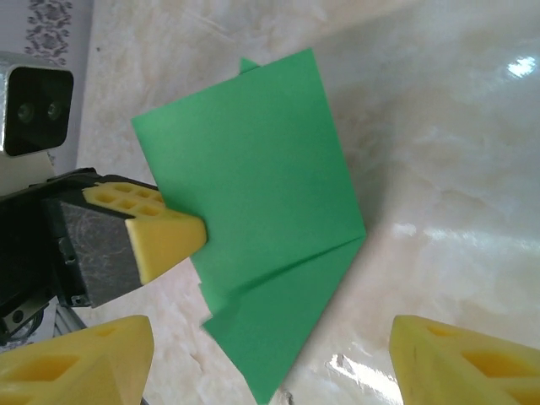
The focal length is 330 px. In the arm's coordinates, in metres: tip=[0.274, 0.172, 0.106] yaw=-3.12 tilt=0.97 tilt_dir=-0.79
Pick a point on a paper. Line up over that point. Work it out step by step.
Paper: pixel (245, 155)
Going straight down, the gripper lands at: (413, 304)
Gap right in the image ≈ -0.043 m
Gap up in the image ≈ 0.070 m
Image right, in the arm's axes = (cos(yaw), sin(yaw)) = (cos(-3.12), sin(-3.12)) = (-1.000, -0.022)
Image up, in the arm's axes = (-sin(yaw), cos(yaw)) = (0.022, -1.000)
Move = gap right × image right + gap up × image up = -0.043 × (-1.000, -0.022) + 0.070 × (0.022, -1.000) = (0.045, -0.069) m
Goal = tip + move = (0.274, 0.172) + (0.045, -0.069) = (0.319, 0.103) m
Distance to move = √(0.045² + (-0.069)²) = 0.082 m
Lined up before moving (within 0.02 m)? 0.082 ≥ 0.02, so no
